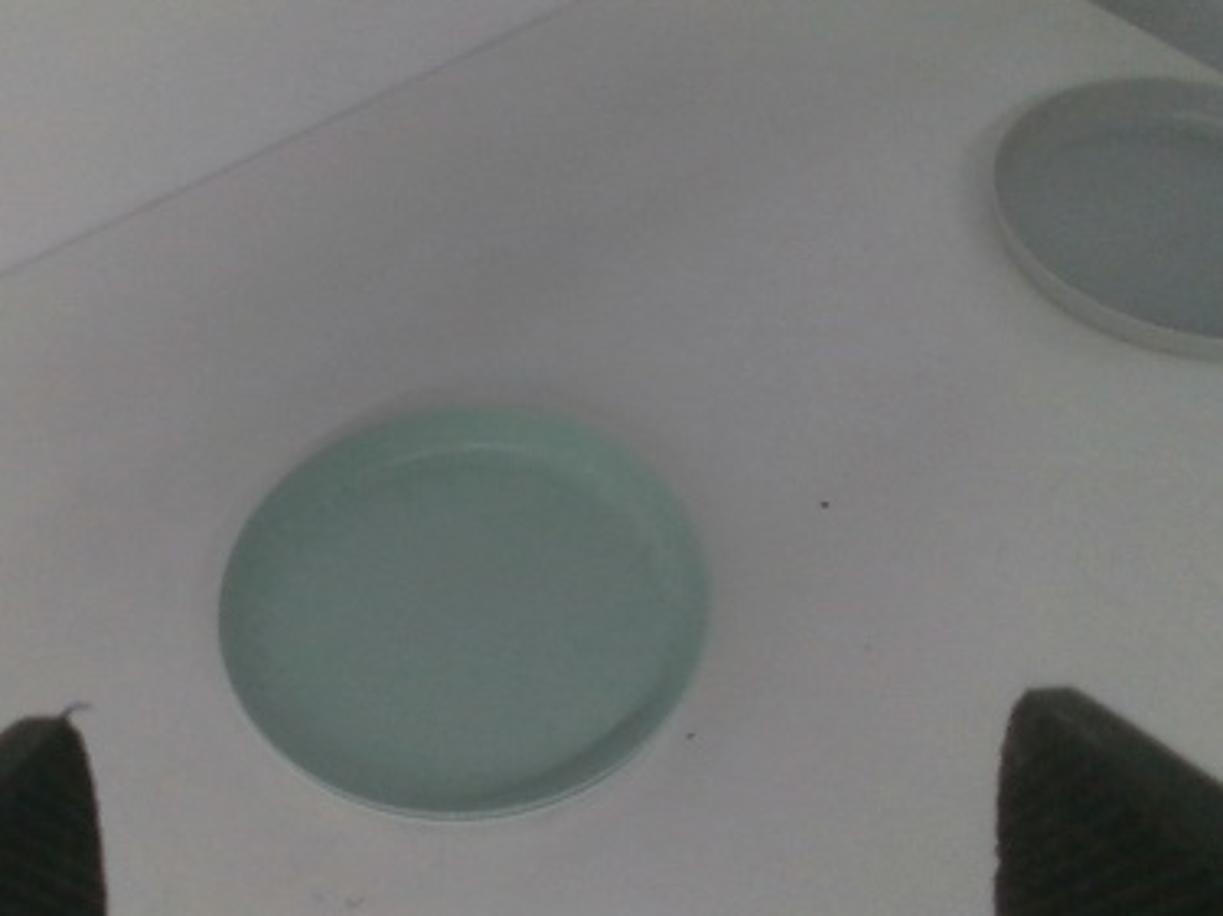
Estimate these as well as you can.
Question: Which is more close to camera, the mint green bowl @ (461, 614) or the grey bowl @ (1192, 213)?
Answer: The mint green bowl

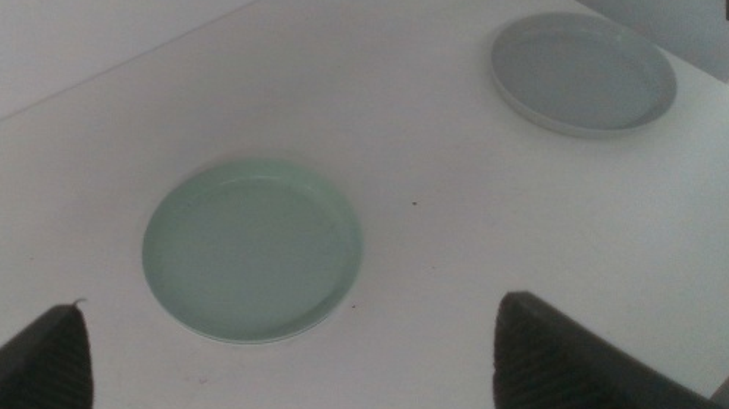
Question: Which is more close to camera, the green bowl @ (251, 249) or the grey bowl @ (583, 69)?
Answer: The green bowl

